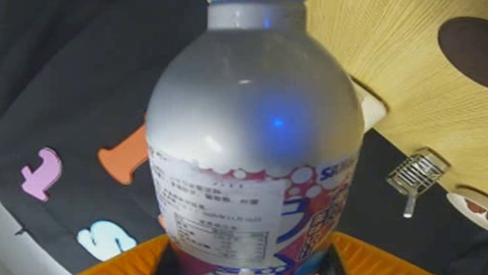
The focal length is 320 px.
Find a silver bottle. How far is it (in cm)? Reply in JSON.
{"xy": [254, 113], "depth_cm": 7.4}
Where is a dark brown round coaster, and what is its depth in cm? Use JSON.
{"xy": [486, 52], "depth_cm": 16.2}
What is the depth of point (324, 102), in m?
0.079
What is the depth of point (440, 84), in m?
0.252
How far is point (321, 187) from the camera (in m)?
0.083
